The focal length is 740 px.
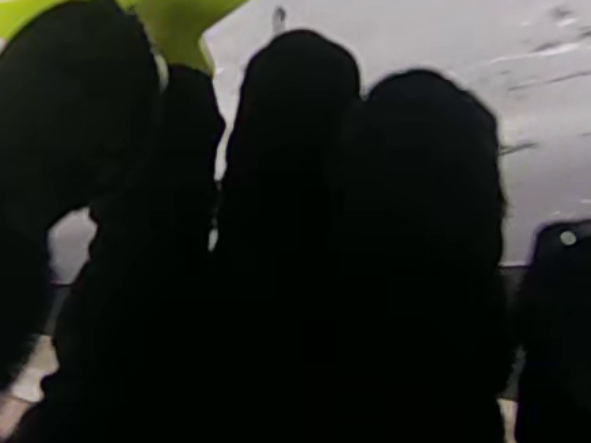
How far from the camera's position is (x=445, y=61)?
0.20 m

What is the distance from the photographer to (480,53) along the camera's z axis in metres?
0.20

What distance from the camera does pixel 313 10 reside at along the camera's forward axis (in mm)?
180

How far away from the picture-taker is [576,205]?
0.32 meters

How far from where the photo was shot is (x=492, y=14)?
0.18 meters

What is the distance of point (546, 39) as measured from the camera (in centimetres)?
18.9

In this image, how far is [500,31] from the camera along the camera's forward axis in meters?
0.19
